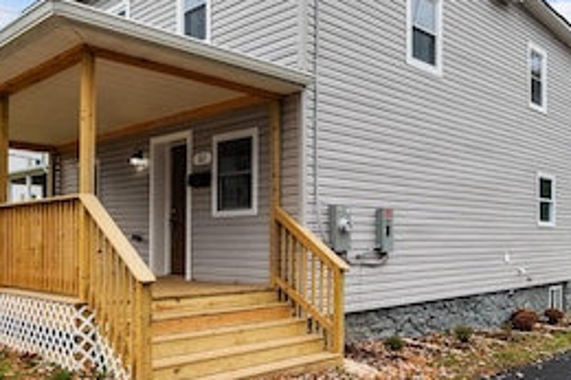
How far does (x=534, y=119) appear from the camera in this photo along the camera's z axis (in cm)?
1213

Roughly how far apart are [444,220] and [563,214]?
17.4ft

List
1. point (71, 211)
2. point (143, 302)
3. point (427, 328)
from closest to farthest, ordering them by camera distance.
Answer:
point (143, 302) < point (71, 211) < point (427, 328)

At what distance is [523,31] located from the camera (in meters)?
11.9

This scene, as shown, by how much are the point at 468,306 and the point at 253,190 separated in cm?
472

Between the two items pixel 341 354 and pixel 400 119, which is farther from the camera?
pixel 400 119

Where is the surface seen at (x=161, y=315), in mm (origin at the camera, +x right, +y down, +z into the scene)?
(-1294, 1374, 6508)

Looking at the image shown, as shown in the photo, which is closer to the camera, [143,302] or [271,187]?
[143,302]

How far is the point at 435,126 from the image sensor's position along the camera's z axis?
9537 mm

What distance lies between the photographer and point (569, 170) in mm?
13425

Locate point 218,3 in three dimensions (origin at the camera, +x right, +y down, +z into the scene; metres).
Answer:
(-0.94, -2.83, 9.07)

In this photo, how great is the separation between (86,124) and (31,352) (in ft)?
9.70

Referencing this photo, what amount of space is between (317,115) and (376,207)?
170 centimetres

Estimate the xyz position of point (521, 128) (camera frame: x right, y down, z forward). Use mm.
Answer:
(5022, -1287, 11654)

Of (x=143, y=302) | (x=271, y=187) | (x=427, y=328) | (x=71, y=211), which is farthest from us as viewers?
(x=427, y=328)

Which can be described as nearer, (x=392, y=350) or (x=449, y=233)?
(x=392, y=350)

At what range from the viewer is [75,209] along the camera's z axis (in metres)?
6.52

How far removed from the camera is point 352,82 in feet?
27.0

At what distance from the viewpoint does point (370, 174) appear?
8.39 metres

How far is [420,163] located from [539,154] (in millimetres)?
4620

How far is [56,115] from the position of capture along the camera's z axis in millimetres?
9642

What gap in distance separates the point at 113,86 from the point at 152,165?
2553mm

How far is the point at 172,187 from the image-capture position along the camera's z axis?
9.94m
